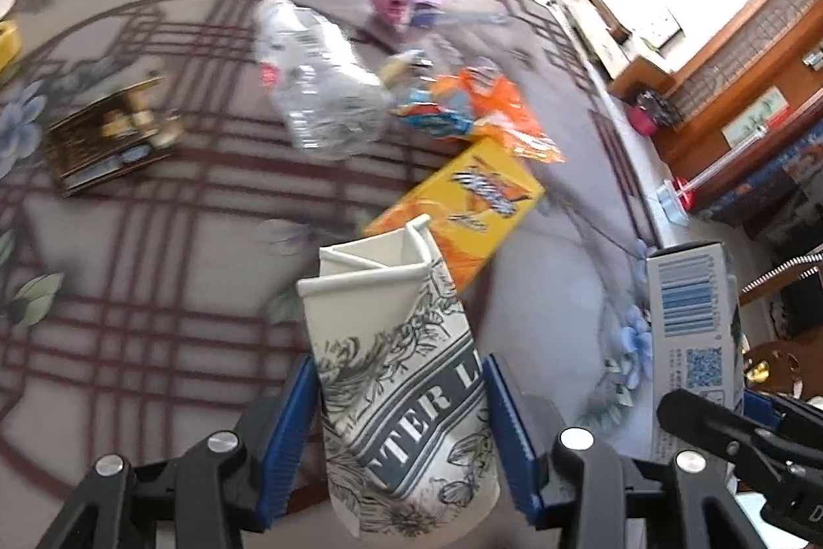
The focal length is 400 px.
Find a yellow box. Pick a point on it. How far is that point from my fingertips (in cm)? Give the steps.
Where the fingertips would meet: pixel (401, 366), depth ≈ 13.1 cm
Yellow box: pixel (475, 200), depth ≈ 23.9 cm
Ahead = object depth − fingertip depth = 23.9 − 13.1 = 10.8 cm
Right of the fingertips ≈ 4.5 cm
Down from the fingertips ≈ -7.2 cm
Total distance = √(ahead² + right² + down²) = √(10.8² + 4.5² + (-7.2)²) = 13.7 cm
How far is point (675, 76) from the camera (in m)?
2.006
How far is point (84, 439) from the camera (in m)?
0.139
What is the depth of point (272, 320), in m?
0.204
